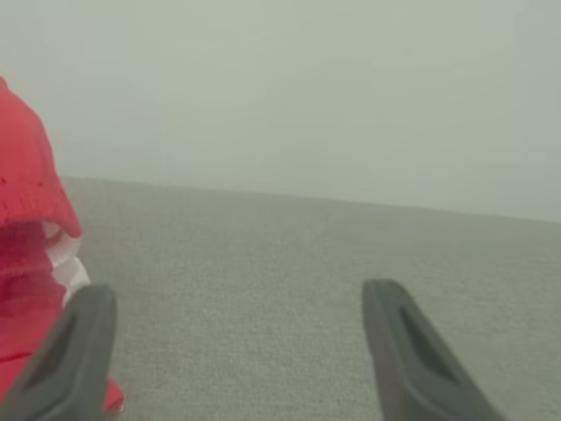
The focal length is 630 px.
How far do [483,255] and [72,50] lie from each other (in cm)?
42.8

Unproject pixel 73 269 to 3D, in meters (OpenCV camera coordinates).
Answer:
(-0.097, 0.028, 0.288)

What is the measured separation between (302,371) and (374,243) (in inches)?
6.11

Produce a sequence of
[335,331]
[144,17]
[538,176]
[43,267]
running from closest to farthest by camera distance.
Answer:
[43,267] < [335,331] < [144,17] < [538,176]

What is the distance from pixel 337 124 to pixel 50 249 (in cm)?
47.7

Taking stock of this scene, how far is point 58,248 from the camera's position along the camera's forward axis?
0.239 m

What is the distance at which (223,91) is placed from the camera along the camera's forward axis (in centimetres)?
64.9

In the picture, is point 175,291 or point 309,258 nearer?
point 175,291

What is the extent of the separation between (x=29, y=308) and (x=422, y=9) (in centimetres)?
51.7

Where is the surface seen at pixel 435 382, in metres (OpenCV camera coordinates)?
(0.020, 0.022, 0.080)

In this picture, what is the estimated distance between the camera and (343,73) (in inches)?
25.80

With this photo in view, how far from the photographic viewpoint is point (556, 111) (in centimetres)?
70.3

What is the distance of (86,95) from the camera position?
63.3 centimetres

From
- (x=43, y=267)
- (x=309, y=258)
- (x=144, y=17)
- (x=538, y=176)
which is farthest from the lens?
(x=538, y=176)

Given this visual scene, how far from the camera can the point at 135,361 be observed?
293mm

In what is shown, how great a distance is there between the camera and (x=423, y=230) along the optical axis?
0.475 m

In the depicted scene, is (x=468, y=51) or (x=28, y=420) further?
(x=468, y=51)

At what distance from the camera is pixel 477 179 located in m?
0.731

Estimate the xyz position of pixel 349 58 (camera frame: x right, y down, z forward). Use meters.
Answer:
(0.070, -0.153, 0.649)

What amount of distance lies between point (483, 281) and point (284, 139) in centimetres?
31.8

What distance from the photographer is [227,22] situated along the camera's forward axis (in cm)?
61.9

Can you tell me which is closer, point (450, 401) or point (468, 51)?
point (450, 401)

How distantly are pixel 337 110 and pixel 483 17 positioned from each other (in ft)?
0.558
